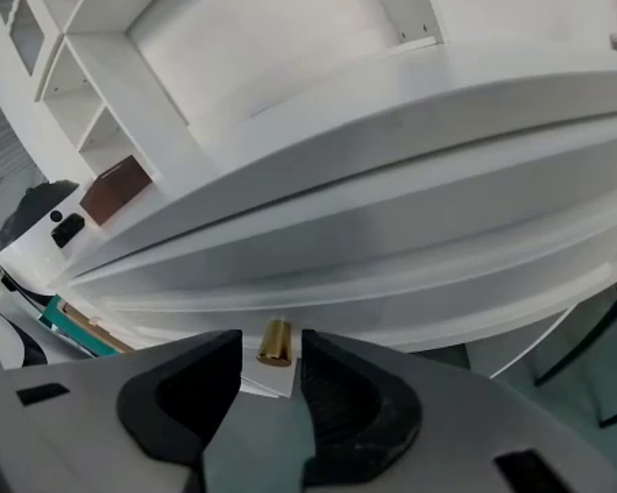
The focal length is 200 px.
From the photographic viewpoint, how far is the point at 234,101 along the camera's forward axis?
495 mm

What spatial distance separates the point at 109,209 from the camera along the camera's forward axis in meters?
0.369

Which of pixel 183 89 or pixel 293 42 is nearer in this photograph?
pixel 293 42

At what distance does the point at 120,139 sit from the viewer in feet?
1.620

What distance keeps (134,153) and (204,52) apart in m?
0.454

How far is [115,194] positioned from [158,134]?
0.209 m

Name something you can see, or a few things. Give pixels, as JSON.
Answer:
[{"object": "drawer", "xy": [407, 268]}]

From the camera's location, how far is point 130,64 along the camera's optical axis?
0.314m

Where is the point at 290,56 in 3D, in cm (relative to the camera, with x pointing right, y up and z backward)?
(-2.7, 49.3, -41.1)

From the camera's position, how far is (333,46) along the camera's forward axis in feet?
1.286

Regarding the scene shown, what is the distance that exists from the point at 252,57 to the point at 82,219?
89.7cm

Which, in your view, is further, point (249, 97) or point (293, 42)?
point (249, 97)

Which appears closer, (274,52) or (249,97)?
(274,52)

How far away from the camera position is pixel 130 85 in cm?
32.5

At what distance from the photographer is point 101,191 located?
32.9 centimetres

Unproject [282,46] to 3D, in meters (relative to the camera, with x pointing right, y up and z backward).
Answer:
(-0.046, 0.514, -0.392)

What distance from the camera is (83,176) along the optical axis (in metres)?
0.574

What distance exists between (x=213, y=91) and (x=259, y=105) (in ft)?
0.497
